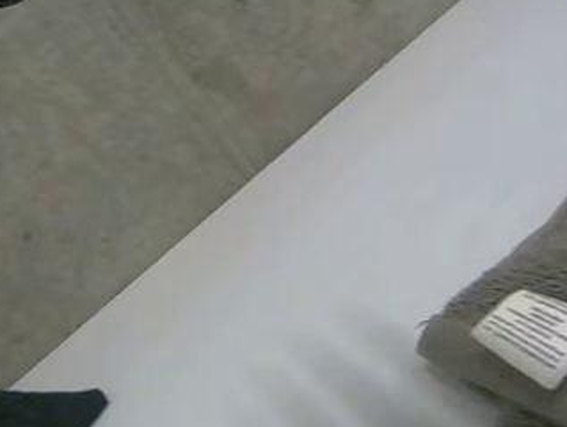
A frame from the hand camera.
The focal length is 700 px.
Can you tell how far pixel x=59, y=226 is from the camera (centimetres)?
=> 66.4 cm.
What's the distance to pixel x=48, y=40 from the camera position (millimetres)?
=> It's about 634 mm away.
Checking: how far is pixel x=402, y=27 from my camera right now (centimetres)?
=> That's 75.8 cm.
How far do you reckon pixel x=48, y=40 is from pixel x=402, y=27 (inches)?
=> About 14.7 in apart.
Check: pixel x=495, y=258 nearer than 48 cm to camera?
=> yes
